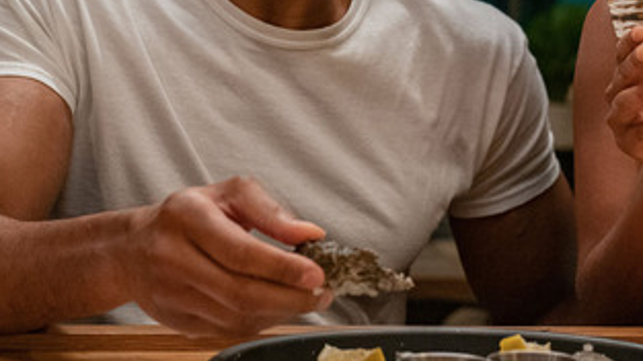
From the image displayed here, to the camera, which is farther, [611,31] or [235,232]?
[611,31]

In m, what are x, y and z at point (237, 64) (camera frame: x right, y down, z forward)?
(-0.11, -0.15, 1.92)

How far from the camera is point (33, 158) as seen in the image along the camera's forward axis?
1748 millimetres

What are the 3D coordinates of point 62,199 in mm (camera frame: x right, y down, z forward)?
(-329, 23, 1937)

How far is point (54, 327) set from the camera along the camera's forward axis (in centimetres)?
151

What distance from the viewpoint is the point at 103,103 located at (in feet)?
6.13

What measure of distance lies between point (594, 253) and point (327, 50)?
47 centimetres

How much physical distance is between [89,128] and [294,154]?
261 millimetres

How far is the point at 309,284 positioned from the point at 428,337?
238 mm

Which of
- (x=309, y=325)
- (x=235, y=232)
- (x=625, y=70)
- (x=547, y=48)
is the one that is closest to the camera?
(x=235, y=232)

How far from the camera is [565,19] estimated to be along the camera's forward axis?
15.7 ft

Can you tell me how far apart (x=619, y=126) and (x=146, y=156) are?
66 cm

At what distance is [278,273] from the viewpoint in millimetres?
1084

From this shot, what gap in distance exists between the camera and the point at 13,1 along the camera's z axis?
72.7 inches

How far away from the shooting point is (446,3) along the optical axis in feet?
6.82

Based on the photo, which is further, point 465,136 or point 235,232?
point 465,136

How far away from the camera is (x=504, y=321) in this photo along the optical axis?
82.3 inches

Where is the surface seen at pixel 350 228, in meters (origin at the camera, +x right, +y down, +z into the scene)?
(0.04, 0.06, 1.93)

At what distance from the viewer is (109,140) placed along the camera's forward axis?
6.15ft

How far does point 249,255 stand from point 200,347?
40 centimetres

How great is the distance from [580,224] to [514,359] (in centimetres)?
74

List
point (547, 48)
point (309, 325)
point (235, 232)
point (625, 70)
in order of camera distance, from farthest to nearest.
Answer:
point (547, 48)
point (309, 325)
point (625, 70)
point (235, 232)

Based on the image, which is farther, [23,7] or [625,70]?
[23,7]
